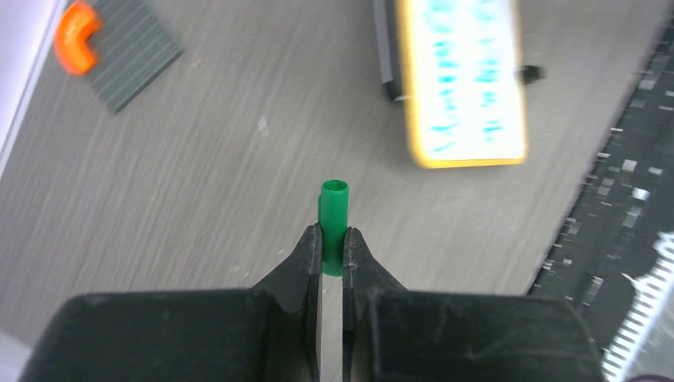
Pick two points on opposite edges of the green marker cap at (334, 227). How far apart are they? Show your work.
Actual size ≈ 1.1 cm
Edge pixels: (320, 227), (347, 228)
Size in the image = √((347 - 320)² + (228 - 227)²) = 27 px
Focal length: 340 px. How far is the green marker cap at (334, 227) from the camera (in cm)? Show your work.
Depth = focal length × actual size / size in the image = 340 × 1.1 / 27 = 13.9 cm
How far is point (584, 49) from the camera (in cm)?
38.8
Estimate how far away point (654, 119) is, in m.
0.380
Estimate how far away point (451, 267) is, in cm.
41.3
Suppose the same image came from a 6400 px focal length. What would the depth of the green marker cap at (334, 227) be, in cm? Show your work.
Depth = focal length × actual size / size in the image = 6400 × 1.1 / 27 = 260.7 cm
